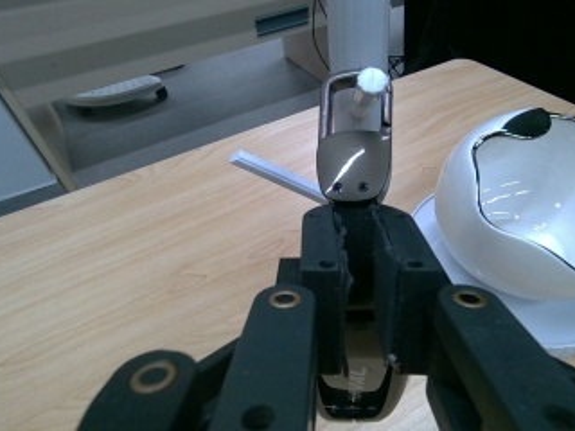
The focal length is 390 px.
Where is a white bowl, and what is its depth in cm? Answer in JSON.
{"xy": [545, 196], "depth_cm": 30.4}
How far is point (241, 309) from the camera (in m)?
0.299
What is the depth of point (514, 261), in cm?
22.6
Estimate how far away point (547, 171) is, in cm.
29.7
